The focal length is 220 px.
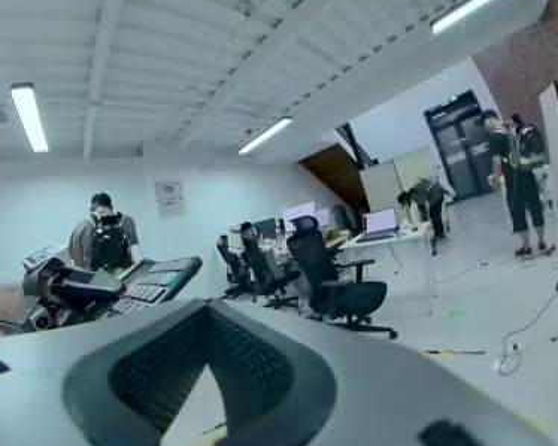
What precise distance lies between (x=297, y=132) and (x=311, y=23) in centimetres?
263.2

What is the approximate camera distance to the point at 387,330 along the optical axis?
1.818 m

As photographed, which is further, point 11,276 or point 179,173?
point 179,173

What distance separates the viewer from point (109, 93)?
1.726 metres

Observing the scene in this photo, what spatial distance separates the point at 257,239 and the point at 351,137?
16.432ft

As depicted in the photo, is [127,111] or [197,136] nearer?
[127,111]

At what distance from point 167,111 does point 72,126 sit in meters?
1.311

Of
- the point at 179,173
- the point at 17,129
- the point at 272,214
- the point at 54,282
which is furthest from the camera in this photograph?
the point at 272,214

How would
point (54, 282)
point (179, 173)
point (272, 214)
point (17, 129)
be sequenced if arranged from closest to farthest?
point (54, 282) < point (17, 129) < point (179, 173) < point (272, 214)

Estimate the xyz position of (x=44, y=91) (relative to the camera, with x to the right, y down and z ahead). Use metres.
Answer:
(-2.201, -1.288, 1.182)

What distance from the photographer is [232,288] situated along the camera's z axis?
12.467 ft

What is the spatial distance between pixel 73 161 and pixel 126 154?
0.876 metres

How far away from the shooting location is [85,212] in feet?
7.725

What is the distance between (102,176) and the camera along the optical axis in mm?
2584

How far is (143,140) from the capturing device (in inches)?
119.96

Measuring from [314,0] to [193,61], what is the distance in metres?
1.292

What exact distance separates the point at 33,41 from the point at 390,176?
649.1 centimetres

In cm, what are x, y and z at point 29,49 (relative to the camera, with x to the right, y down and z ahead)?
(-184.6, -137.7, 73.2)

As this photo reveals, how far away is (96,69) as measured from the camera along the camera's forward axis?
1159 millimetres

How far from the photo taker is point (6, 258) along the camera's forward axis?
149.9 centimetres

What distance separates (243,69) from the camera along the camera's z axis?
2.131 m

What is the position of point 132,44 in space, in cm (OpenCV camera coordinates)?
(-115.0, -155.1, 129.1)

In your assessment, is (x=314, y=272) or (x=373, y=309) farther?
(x=314, y=272)
